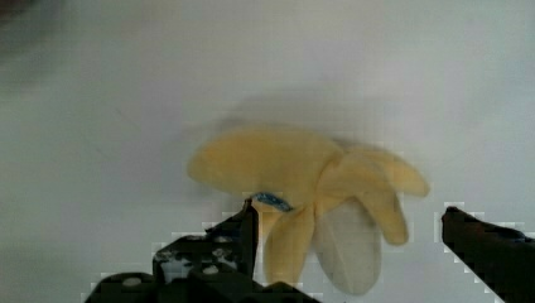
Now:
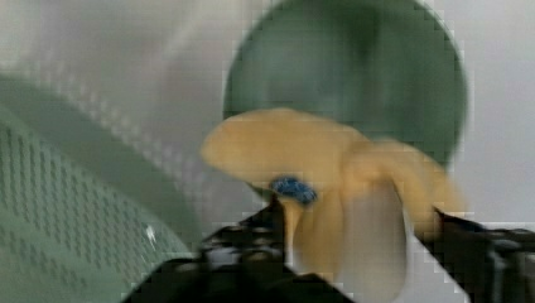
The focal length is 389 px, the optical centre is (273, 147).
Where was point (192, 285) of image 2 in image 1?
on the gripper
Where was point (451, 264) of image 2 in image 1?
on the gripper
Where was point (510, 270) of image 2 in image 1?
on the gripper
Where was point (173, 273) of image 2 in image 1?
on the gripper
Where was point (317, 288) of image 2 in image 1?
on the gripper
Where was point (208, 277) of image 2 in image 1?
on the gripper
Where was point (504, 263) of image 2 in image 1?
on the gripper
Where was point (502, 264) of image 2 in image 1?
on the gripper
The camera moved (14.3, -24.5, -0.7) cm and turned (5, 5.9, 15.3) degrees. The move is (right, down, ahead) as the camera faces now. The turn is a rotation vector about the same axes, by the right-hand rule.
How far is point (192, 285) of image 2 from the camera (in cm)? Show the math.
In image 1: it moves with the camera, so can't triangulate
Estimated depth ~ 9.4 cm
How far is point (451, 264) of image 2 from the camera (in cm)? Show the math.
In image 1: it moves with the camera, so can't triangulate
Estimated depth ~ 14.2 cm
